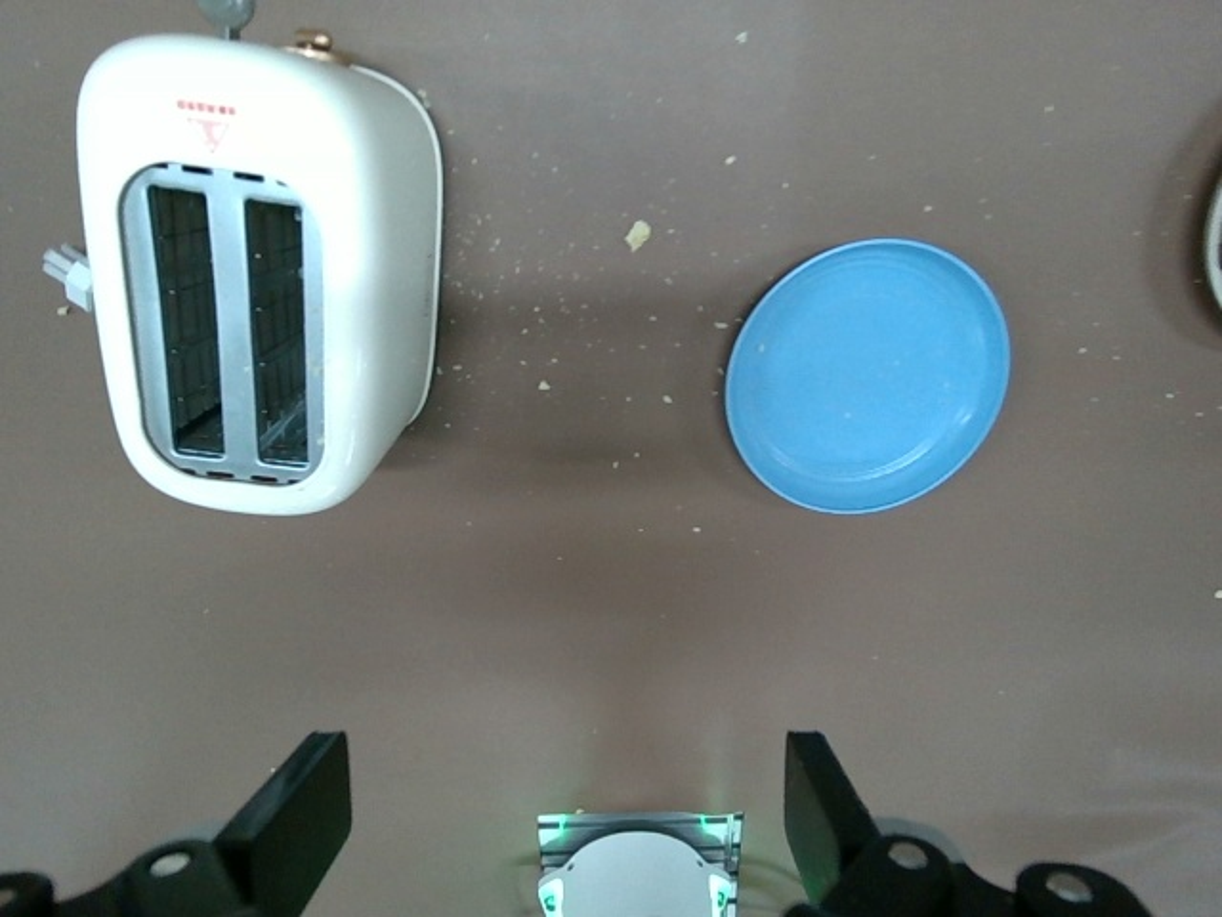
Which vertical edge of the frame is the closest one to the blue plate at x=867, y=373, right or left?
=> right
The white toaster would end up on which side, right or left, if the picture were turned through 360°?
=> left
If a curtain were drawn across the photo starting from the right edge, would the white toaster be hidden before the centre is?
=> no
